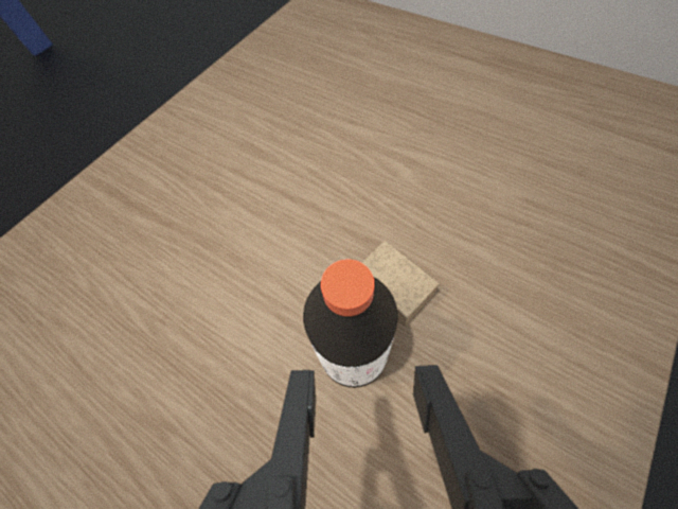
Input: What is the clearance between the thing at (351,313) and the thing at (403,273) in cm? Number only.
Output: 2.2
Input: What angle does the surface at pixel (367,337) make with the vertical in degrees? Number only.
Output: 30
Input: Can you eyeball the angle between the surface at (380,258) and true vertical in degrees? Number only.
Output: 90
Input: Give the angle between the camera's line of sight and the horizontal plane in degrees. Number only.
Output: 62
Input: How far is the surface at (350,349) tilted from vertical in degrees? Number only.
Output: 30
